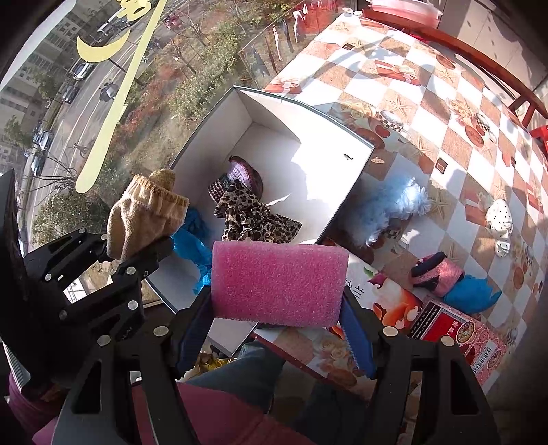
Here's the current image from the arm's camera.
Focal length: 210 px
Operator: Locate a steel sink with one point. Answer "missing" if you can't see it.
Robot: missing
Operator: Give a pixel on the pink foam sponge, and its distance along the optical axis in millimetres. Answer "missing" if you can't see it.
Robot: (277, 284), 101 millimeters
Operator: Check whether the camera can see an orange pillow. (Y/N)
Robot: N
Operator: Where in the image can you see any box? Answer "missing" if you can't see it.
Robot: (308, 113)
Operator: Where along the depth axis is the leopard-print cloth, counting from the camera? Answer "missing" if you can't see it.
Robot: 258 millimeters
